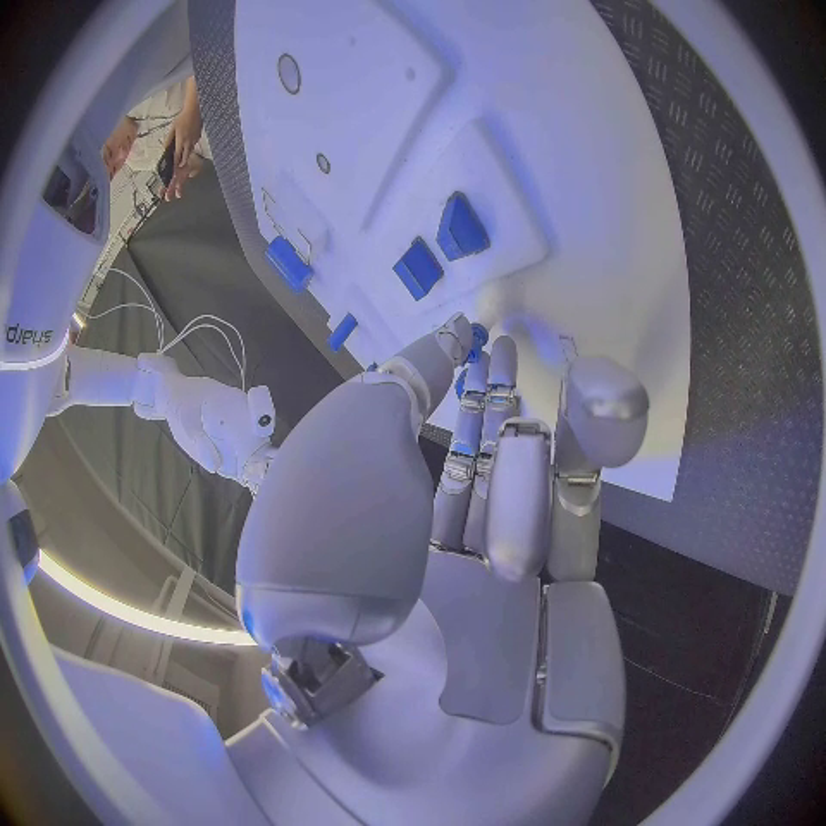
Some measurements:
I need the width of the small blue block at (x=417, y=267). 20 millimeters.
